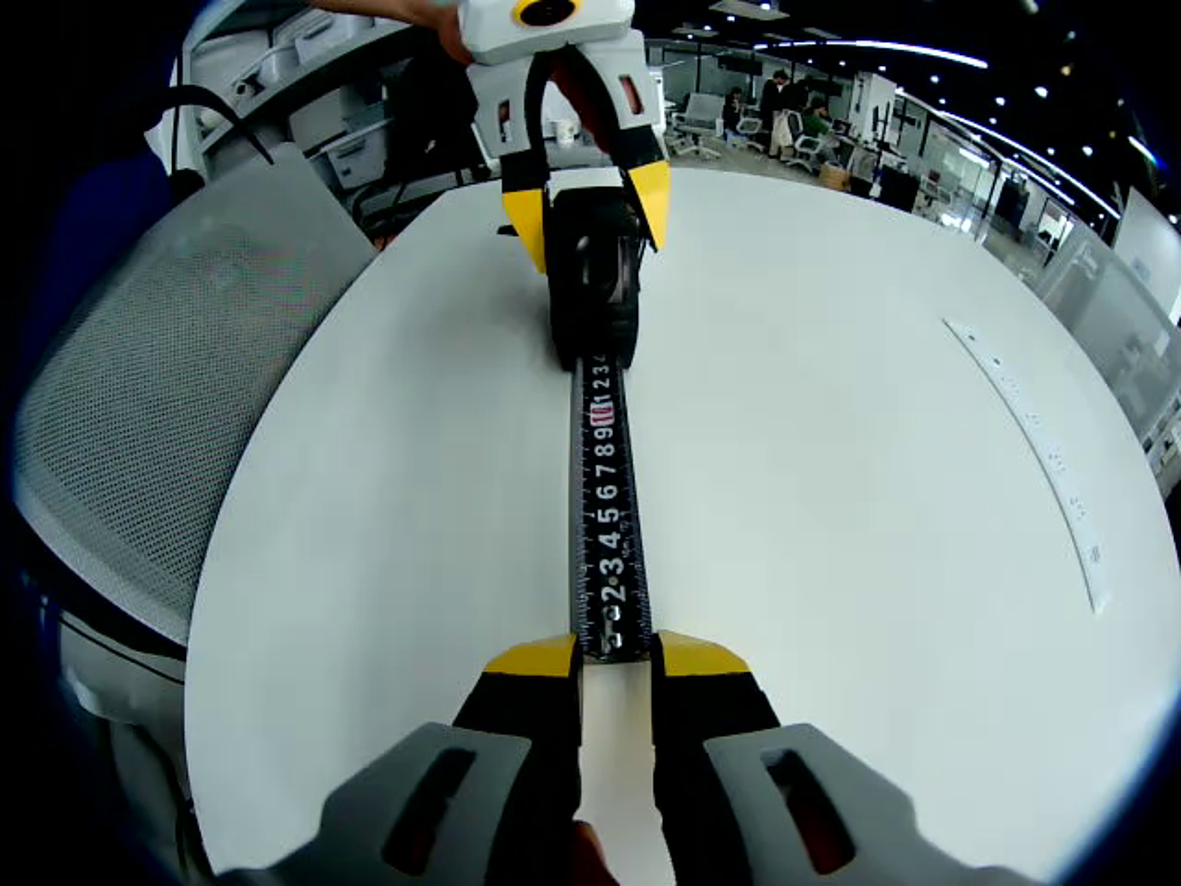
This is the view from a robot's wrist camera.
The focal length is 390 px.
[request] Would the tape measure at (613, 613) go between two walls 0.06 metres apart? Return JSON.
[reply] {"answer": true}
